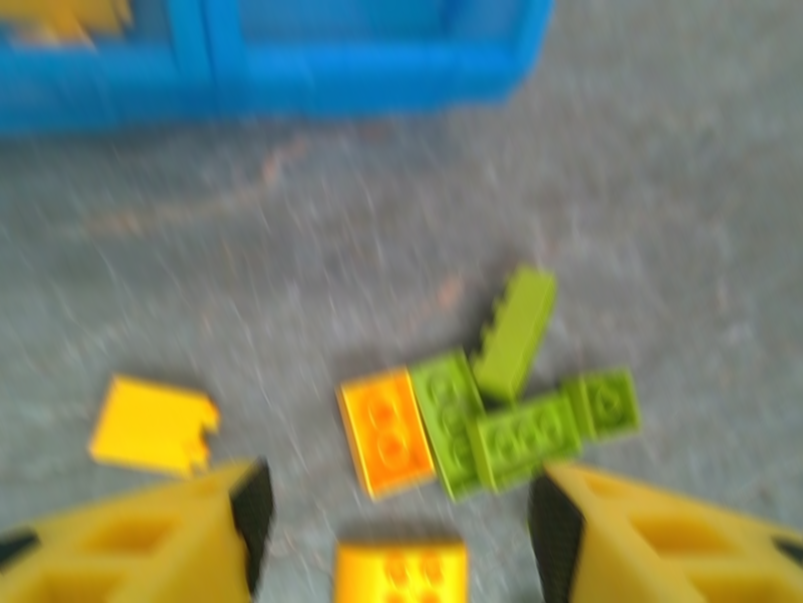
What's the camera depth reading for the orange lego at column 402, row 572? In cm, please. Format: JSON {"answer_cm": 21.4}
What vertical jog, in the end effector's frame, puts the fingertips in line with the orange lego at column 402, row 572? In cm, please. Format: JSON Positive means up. {"up_cm": -12.7}
